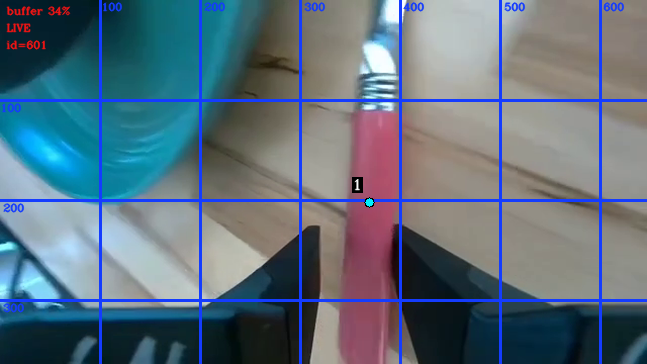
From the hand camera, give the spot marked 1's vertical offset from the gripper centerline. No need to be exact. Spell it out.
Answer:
up: eighteen millimetres
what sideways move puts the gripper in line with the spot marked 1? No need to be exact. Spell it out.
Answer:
right: one millimetre
